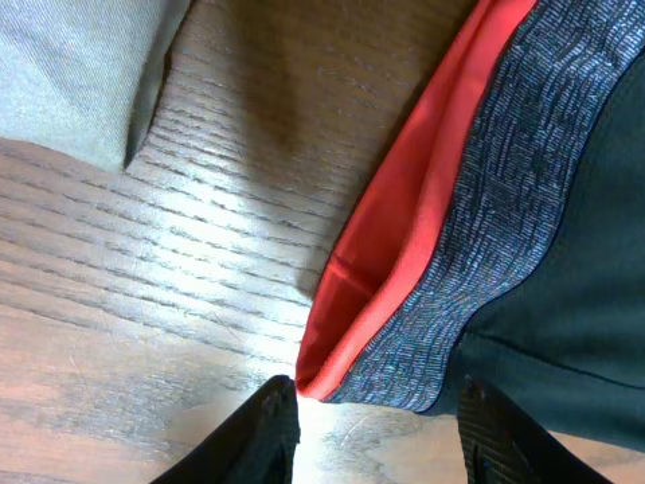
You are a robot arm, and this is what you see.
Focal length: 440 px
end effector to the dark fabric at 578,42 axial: 2.5 inches
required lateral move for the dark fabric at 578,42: Right
